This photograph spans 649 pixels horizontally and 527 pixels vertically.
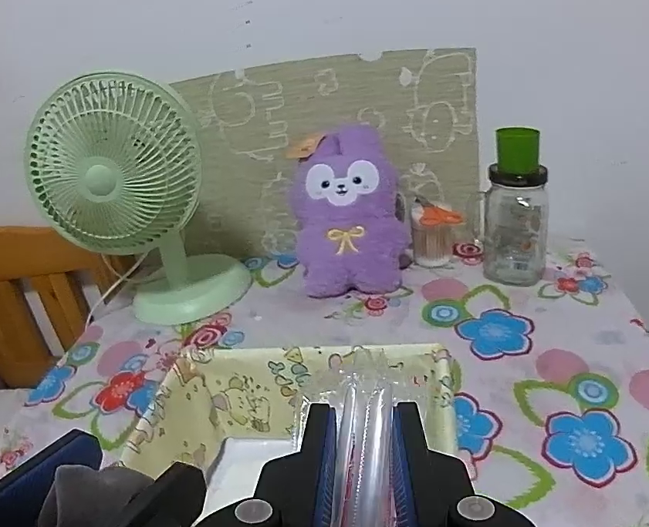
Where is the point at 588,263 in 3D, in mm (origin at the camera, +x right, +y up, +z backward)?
(354, 4, -571)

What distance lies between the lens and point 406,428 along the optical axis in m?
0.102

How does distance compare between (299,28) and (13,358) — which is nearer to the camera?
(299,28)

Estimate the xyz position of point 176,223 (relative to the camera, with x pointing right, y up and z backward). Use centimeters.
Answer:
(-17.0, 4.7, -52.6)

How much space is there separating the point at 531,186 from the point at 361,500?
47.2 cm

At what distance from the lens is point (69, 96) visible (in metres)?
0.431

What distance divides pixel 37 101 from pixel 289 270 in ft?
1.706

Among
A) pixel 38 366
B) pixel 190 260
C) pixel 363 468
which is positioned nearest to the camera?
pixel 363 468

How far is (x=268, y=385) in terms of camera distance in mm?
339

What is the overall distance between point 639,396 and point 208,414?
1.223ft

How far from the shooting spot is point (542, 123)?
0.595 meters

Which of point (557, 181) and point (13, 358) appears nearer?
point (557, 181)

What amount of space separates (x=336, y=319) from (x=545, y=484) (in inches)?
12.02

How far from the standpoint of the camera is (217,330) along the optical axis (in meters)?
0.559

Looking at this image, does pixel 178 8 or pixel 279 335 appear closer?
pixel 279 335

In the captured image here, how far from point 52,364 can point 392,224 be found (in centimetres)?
78.0

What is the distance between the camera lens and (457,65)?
1.906ft

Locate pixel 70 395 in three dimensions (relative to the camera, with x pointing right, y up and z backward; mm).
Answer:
(-294, -145, -475)

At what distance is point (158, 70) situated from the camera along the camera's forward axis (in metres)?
0.628

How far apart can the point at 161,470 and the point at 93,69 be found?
0.615 meters

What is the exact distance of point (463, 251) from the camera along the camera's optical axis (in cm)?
65.2

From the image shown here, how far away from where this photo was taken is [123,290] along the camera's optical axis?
0.702 meters

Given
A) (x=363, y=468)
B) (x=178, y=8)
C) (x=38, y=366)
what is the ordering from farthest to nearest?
(x=38, y=366) → (x=178, y=8) → (x=363, y=468)
